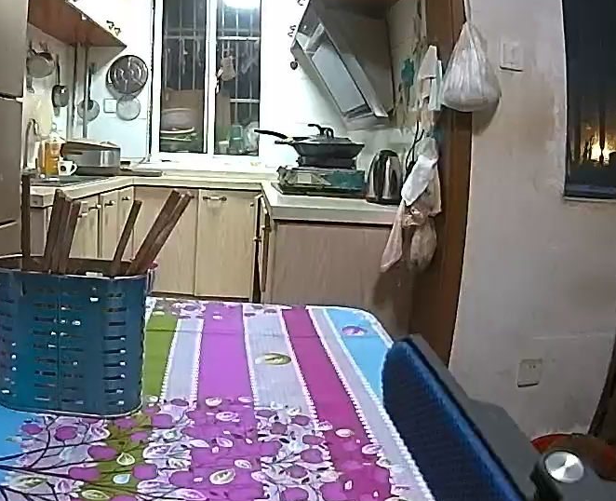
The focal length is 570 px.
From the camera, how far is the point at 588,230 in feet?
5.829

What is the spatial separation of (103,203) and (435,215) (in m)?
1.678

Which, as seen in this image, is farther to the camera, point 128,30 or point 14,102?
point 128,30

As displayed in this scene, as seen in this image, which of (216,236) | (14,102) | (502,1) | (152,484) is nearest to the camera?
(152,484)

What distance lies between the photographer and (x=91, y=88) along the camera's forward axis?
355.0 cm

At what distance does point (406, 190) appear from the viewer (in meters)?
1.807

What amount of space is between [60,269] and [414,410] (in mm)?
427

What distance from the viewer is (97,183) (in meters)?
2.639

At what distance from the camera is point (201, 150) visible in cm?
387.2

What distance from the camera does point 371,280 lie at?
6.553ft

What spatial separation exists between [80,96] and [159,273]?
1339mm

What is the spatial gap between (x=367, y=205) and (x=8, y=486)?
6.157 ft

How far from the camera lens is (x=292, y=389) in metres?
0.621

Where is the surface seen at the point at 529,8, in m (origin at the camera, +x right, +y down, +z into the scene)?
(0.759, -0.727, 1.630)

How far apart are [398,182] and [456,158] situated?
0.562m

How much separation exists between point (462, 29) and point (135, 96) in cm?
262.2

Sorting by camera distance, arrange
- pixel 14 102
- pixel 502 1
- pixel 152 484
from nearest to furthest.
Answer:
pixel 152 484
pixel 14 102
pixel 502 1

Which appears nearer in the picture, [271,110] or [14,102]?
[14,102]

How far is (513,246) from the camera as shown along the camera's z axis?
1737 millimetres

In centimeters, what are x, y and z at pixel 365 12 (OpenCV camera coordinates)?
(30.5, -106.2, 245.9)

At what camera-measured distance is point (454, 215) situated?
5.646 feet

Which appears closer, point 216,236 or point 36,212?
point 36,212

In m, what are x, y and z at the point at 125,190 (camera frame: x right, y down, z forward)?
(-1.044, -0.342, 3.145)
